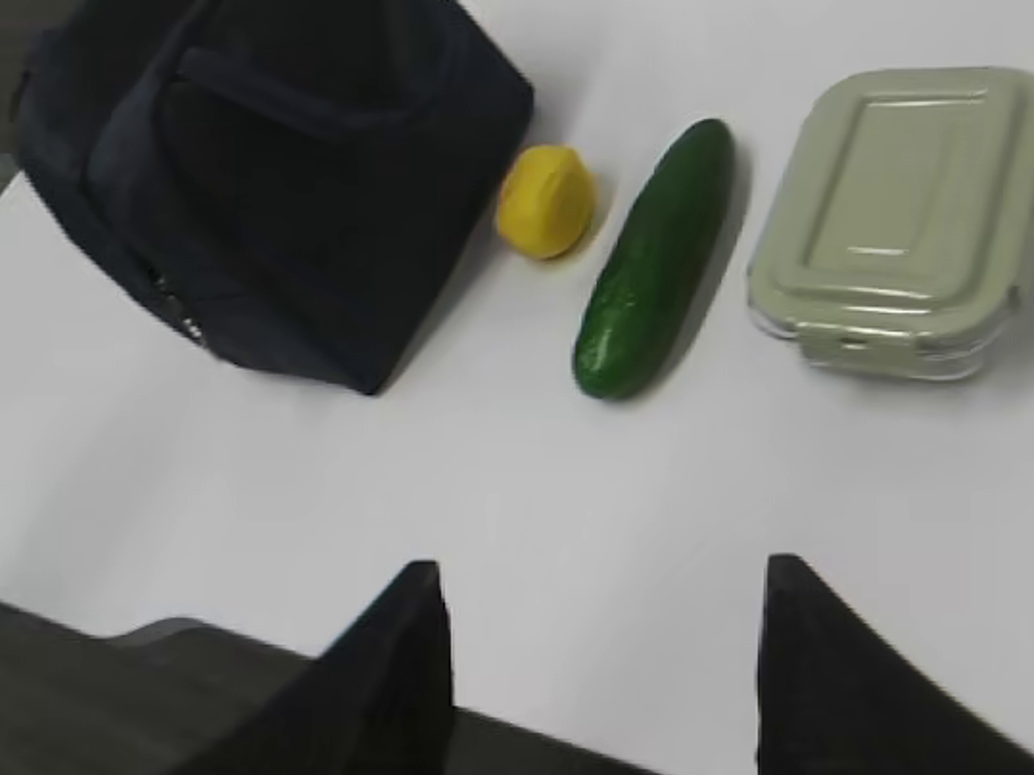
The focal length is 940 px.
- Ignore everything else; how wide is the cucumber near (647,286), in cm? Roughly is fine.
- roughly 4 cm
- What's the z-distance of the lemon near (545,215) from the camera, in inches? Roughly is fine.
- Somewhere near 19 in.
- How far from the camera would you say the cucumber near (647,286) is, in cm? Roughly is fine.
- Close to 43 cm.
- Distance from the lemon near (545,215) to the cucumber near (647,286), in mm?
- That's roughly 86 mm.
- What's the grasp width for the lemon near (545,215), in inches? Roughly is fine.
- Around 2 in across.
